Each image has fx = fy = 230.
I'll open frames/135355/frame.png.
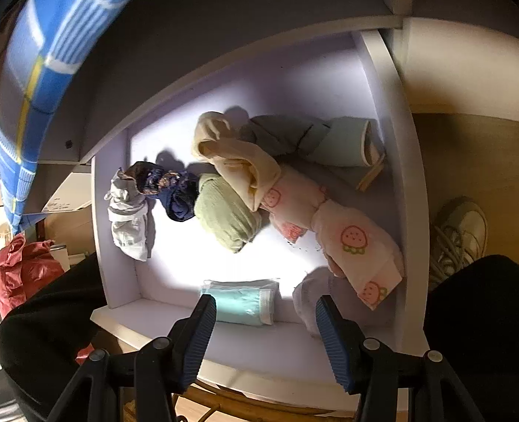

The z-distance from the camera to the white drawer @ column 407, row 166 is 0.125 meters.
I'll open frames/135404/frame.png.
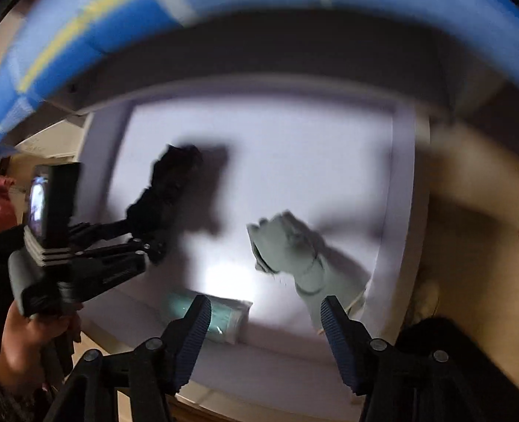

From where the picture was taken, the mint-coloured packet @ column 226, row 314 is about 0.259 meters away.
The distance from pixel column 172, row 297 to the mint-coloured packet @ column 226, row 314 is 0.085 meters.
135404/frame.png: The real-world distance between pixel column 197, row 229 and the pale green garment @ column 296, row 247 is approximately 0.141 meters.
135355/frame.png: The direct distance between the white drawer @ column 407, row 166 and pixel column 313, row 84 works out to 0.144 meters.
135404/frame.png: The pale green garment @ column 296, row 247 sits 0.232 meters from the camera.
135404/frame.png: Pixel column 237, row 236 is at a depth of 0.286 meters.
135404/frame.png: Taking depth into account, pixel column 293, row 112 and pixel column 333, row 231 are 0.169 meters apart.
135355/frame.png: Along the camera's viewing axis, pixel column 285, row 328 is 0.227 meters out.
